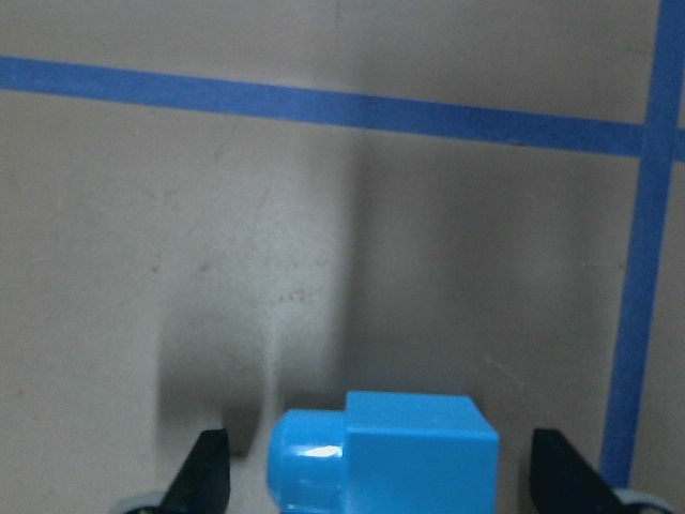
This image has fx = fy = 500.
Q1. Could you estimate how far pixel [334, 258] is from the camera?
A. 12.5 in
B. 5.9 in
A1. B. 5.9 in

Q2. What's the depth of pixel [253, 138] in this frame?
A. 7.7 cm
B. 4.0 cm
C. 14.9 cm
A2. C. 14.9 cm

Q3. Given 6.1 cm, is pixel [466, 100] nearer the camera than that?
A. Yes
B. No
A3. B. No

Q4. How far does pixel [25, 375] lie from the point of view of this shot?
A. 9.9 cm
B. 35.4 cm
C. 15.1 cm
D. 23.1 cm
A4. C. 15.1 cm

